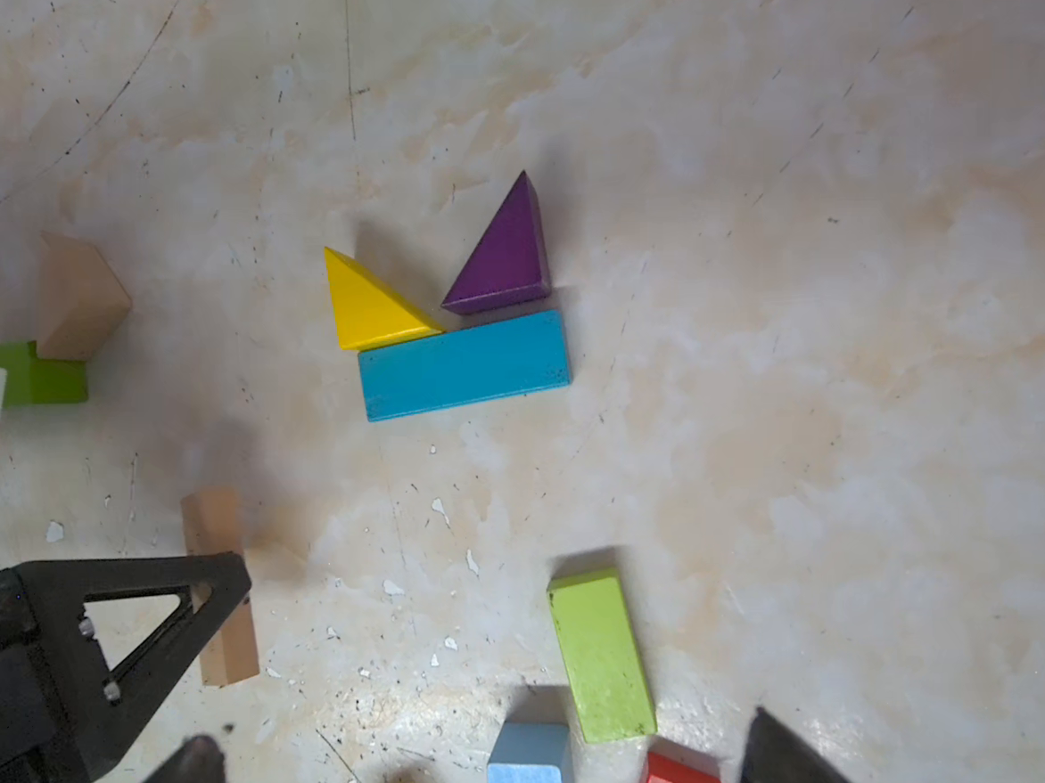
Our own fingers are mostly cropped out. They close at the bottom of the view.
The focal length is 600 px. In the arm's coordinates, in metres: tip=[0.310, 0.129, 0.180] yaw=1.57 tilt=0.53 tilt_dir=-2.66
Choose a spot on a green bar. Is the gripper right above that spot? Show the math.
Green bar: pixel (587, 600)
Where the gripper would land: (594, 556)
Offset right in the image ≈ -0.001 m
Offset up in the image ≈ -0.014 m
Image right, in the arm's axes = (cos(yaw), sin(yaw)) = (cos(1.57), sin(1.57)) = (0.001, 1.000)
Image up, in the arm's axes = (-sin(yaw), cos(yaw)) = (-1.000, 0.001)
Move = offset right × image right + offset up × image up = -0.001 × (0.001, 1.000) + (-0.014) × (-1.000, 0.001) = (0.014, -0.001) m
Target = tip + move = (0.310, 0.129) + (0.014, -0.001) = (0.324, 0.128) m
Distance to move = √(0.014² + (-0.001)²) = 0.014 m
Lined up (within 0.02 m)? 0.014 < 0.02, so yes
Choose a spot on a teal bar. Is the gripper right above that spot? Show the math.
Teal bar: pixel (503, 359)
Where the gripper would land: (594, 556)
Offset right in the image ≈ -0.036 m
Offset up in the image ≈ 0.078 m
Image right, in the arm's axes = (cos(yaw), sin(yaw)) = (cos(1.57), sin(1.57)) = (0.001, 1.000)
Image up, in the arm's axes = (-sin(yaw), cos(yaw)) = (-1.000, 0.001)
Move = offset right × image right + offset up × image up = -0.036 × (0.001, 1.000) + 0.078 × (-1.000, 0.001) = (-0.078, -0.036) m
Target = tip + move = (0.310, 0.129) + (-0.078, -0.036) = (0.232, 0.093) m
Distance to move = √((-0.078)² + (-0.036)²) = 0.086 m
Lined up (within 0.02 m)? 0.086 ≥ 0.02, so no
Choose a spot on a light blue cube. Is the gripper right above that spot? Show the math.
Light blue cube: pixel (533, 748)
Where the gripper would land: (594, 556)
Offset right in the image ≈ -0.022 m
Offset up in the image ≈ -0.073 m
Image right, in the arm's axes = (cos(yaw), sin(yaw)) = (cos(1.57), sin(1.57)) = (0.001, 1.000)
Image up, in the arm's axes = (-sin(yaw), cos(yaw)) = (-1.000, 0.001)
Move = offset right × image right + offset up × image up = -0.022 × (0.001, 1.000) + (-0.073) × (-1.000, 0.001) = (0.073, -0.022) m
Target = tip + move = (0.310, 0.129) + (0.073, -0.022) = (0.383, 0.107) m
Distance to move = √(0.073² + (-0.022)²) = 0.076 m
Lined up (within 0.02 m)? 0.076 ≥ 0.02, so no
